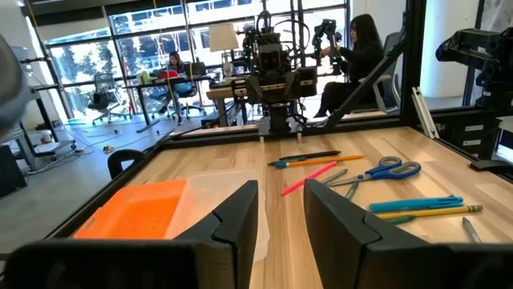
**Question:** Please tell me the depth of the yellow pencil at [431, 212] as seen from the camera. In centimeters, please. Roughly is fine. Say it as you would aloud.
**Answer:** Thirty-seven centimetres.

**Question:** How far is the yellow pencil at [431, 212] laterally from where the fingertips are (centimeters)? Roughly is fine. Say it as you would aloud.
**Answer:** Right twenty-four centimetres.

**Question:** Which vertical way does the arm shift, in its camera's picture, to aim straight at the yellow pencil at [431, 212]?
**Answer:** Down.

